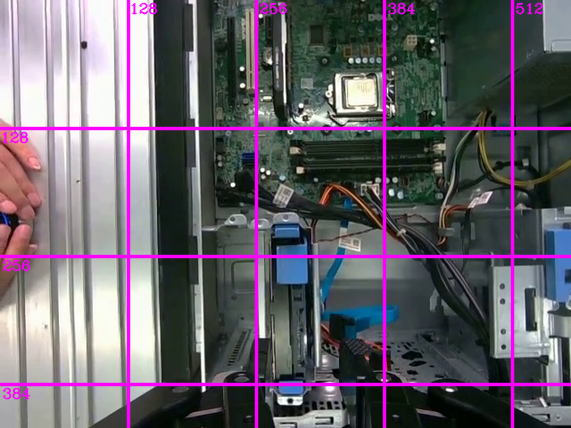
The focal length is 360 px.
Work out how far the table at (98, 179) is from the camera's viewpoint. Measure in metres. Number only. 0.406
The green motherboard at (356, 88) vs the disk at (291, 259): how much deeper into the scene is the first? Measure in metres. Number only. 0.135
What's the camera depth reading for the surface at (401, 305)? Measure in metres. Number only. 0.396
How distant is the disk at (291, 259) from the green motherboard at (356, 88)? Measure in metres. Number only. 0.226
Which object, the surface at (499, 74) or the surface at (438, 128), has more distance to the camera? surface at (438, 128)
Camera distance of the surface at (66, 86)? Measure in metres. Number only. 0.408
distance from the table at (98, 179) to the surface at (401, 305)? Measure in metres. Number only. 0.374
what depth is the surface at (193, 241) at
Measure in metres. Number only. 0.230
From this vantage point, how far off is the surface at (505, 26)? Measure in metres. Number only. 0.278
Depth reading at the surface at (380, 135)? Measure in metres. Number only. 0.379
